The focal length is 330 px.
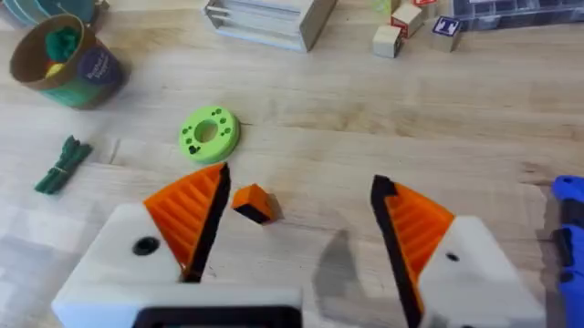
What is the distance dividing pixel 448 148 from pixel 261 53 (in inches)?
12.50

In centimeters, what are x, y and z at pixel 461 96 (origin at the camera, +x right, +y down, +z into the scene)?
(20.9, -8.0, 42.2)

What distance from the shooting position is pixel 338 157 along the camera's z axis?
0.433 metres

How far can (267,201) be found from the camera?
0.425 metres

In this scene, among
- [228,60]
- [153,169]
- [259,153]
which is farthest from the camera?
[228,60]

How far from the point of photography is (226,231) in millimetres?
434

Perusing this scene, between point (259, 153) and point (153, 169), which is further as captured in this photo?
point (153, 169)

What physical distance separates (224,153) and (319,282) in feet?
0.708

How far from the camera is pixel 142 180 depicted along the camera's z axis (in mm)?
500

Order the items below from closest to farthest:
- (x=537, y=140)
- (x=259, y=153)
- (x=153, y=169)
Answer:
(x=537, y=140)
(x=259, y=153)
(x=153, y=169)

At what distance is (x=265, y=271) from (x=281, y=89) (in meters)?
0.259

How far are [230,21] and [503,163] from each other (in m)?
0.460

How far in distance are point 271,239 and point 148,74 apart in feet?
1.248

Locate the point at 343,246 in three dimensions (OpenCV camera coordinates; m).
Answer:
(0.055, 0.102, 0.389)

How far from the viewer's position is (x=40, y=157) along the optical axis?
577 mm

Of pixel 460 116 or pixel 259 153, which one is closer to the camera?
pixel 460 116

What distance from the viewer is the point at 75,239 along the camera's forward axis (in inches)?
19.35

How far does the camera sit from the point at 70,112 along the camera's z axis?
602 millimetres

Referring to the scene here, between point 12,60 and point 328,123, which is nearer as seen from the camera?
point 328,123

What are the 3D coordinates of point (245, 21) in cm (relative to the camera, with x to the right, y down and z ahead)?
(-8.4, -22.8, 55.1)

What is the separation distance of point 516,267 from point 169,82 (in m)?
0.550

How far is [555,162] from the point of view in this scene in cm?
36.5

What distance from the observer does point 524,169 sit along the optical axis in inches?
14.57
